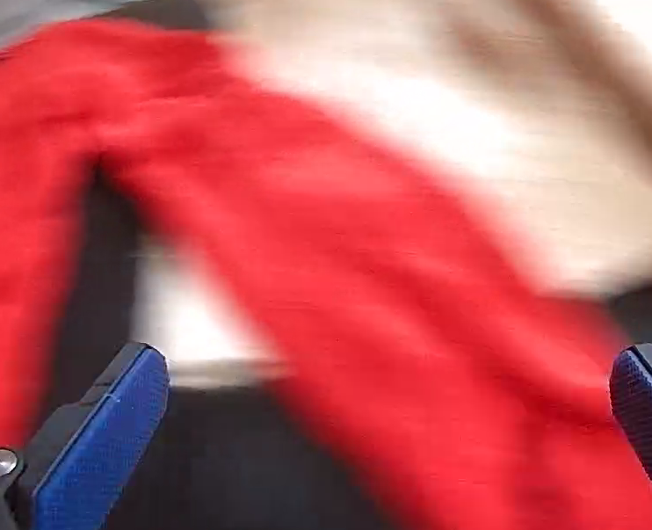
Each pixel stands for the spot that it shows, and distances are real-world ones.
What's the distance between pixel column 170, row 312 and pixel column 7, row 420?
8.6 cm
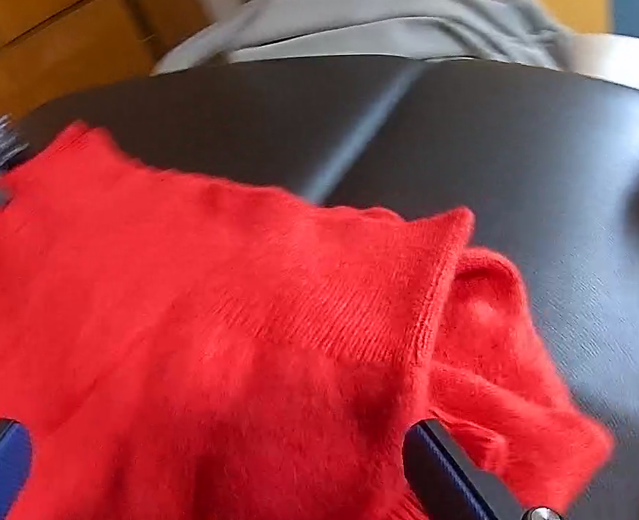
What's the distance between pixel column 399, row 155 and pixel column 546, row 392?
20.3 cm
